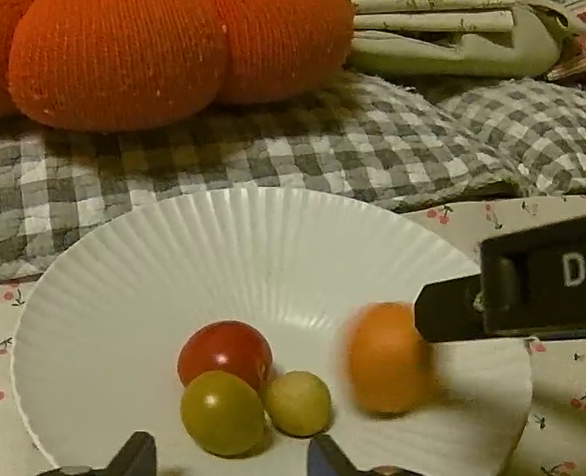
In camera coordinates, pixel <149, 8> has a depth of 28.8cm.
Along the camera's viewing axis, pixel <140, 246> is 26.7cm out.
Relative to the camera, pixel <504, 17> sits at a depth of 50.7cm.
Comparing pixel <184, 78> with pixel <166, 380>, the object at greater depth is pixel <184, 78>.
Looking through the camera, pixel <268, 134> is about 36.4cm away.
